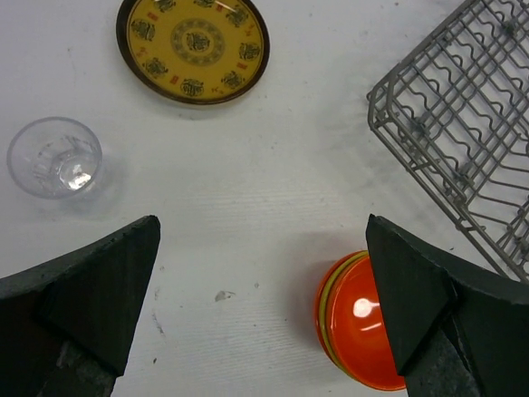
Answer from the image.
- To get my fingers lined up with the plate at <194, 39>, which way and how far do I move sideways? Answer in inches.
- 3.1 in left
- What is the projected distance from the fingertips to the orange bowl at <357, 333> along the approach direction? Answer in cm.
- Around 2.8 cm
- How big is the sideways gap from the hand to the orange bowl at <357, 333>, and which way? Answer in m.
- 0.078 m right
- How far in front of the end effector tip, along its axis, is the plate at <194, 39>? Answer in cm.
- Around 27.5 cm
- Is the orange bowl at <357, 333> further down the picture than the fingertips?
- Yes
